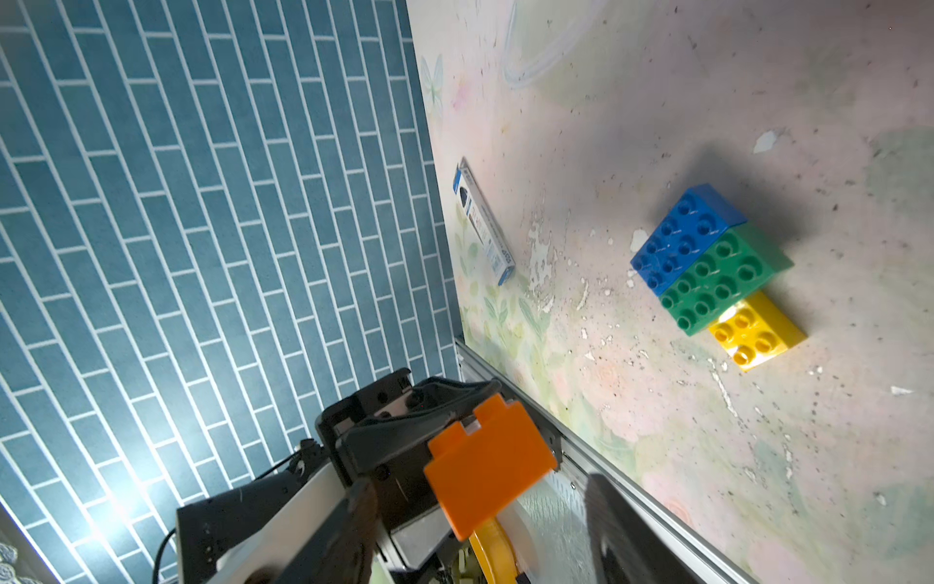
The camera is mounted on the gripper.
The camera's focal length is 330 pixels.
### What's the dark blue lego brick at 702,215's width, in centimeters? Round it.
Approximately 3 centimeters.

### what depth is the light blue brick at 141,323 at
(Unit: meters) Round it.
It's roughly 0.56 meters from the lens.

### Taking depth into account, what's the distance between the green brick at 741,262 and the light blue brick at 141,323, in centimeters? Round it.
My estimate is 82 centimeters.

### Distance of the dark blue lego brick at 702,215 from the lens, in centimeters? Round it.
19 centimeters.

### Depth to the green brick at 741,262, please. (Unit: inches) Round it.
About 7 inches from the camera.

